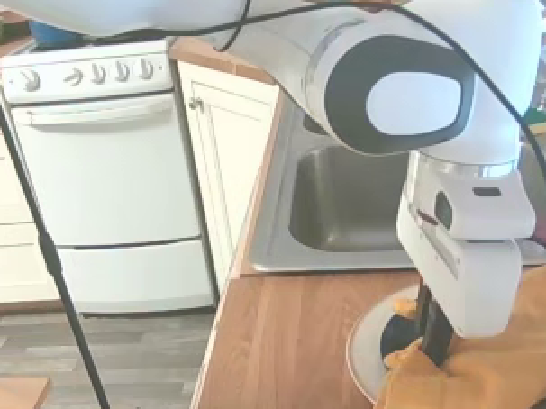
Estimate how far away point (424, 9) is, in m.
0.49
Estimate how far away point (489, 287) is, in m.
0.52
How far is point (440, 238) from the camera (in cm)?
59.1
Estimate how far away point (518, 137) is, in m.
0.55
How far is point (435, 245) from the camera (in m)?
0.60
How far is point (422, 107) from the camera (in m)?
0.49
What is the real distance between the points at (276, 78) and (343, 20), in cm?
8.4
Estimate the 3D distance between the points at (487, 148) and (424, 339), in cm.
19.9
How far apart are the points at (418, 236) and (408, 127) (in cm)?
17.0
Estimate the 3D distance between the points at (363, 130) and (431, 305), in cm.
20.6
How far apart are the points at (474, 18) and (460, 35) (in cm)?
1.5
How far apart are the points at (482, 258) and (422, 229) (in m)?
0.12
